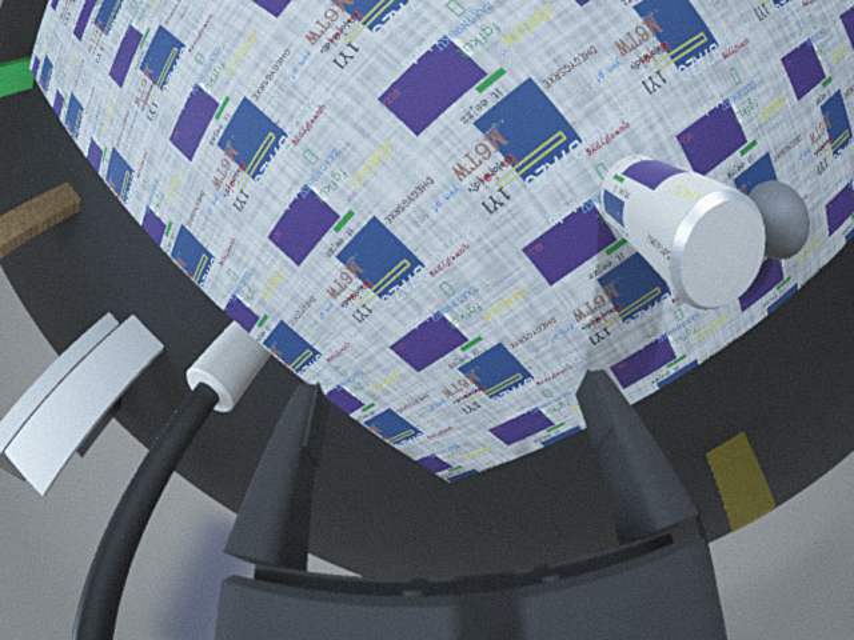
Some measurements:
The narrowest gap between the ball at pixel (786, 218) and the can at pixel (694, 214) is 6.9 cm.
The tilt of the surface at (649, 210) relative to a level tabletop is 90°.
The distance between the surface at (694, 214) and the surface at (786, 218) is 15.4 cm.
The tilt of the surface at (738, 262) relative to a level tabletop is 0°.
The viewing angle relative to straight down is 35°.
